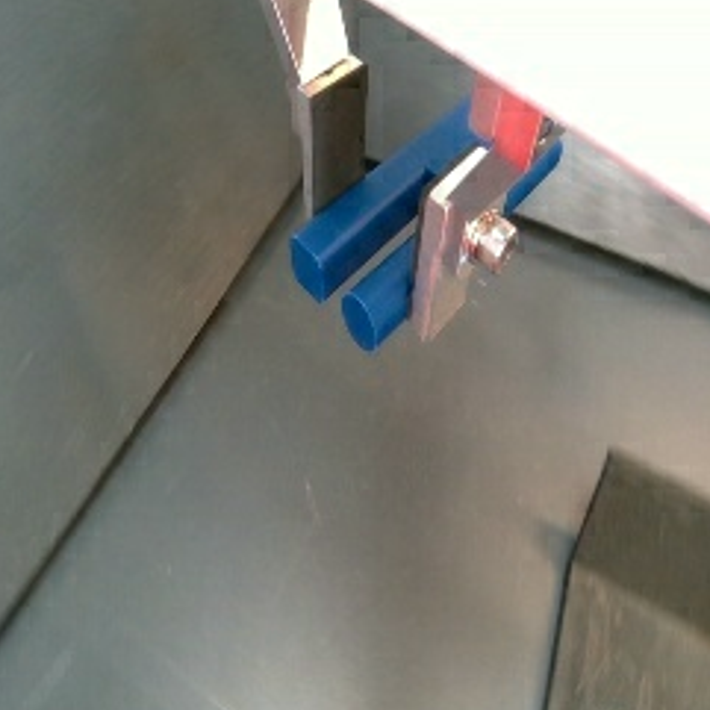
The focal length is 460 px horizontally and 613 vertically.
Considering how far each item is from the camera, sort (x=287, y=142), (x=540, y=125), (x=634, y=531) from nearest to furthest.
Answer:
1. (x=540, y=125)
2. (x=634, y=531)
3. (x=287, y=142)

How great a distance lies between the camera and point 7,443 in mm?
195

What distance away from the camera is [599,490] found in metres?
0.190

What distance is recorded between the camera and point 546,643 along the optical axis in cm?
19.0

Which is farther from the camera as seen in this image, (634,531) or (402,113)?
(402,113)

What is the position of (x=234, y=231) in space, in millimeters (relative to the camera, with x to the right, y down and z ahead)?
(-72, -55, 274)

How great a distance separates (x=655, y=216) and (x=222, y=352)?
254 mm

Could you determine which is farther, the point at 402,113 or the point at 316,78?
the point at 402,113

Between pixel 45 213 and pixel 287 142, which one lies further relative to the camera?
pixel 287 142

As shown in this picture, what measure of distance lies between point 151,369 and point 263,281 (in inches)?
3.03

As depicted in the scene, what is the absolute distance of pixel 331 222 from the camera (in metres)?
0.148

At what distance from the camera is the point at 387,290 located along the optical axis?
0.140 meters

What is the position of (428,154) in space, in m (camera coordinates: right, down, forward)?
(0.027, -0.056, 0.171)

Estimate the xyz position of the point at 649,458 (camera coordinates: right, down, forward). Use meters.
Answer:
(0.144, 0.038, 0.225)

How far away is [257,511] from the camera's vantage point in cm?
21.7

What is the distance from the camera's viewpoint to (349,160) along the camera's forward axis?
0.491 feet

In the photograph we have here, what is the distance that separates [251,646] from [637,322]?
24.0cm

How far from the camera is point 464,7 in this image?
0.077m

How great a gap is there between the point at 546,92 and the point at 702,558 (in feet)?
0.579

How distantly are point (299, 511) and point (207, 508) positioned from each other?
4.4cm

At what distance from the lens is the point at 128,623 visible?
0.196 metres

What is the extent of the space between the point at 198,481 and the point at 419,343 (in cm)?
12.7

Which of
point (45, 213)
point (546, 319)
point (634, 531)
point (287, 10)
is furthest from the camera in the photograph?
point (546, 319)
